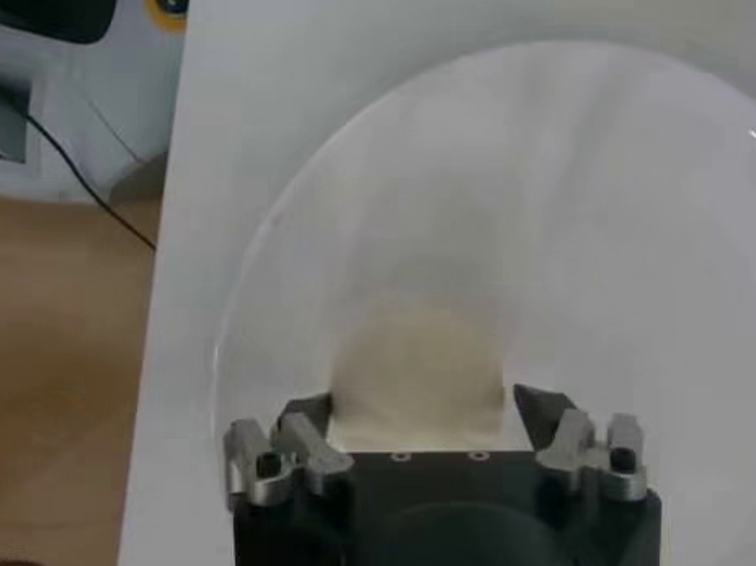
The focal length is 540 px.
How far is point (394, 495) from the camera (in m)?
0.144
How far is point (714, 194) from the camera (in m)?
0.250
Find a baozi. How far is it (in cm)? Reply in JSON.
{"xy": [415, 361], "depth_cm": 26.2}
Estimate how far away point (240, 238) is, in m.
0.240
